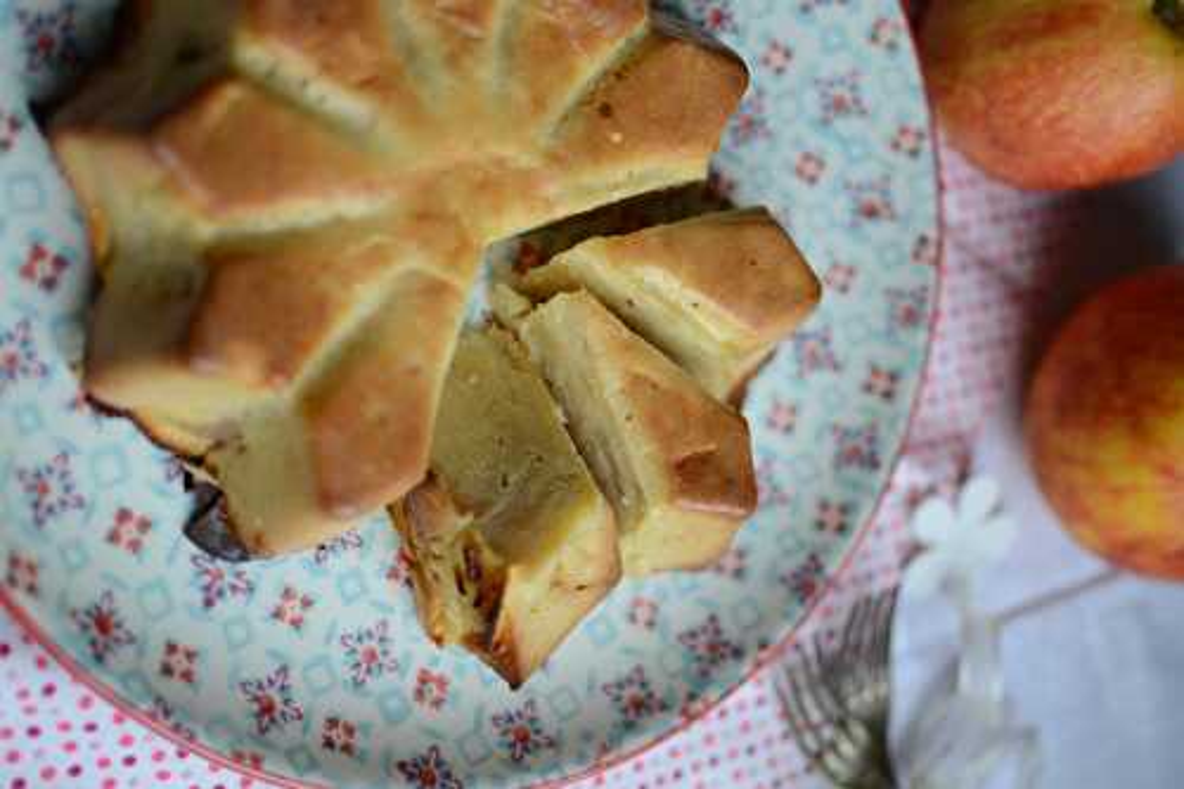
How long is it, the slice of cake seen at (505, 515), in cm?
roughly 7.9 cm
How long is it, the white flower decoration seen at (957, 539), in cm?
roughly 3.7 cm
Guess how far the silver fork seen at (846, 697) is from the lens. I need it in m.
roughly 0.519 m
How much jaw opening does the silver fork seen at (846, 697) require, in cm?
roughly 2.9 cm
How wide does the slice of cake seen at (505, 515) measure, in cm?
roughly 4.7 cm
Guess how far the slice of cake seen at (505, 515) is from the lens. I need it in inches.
roughly 17.5 in
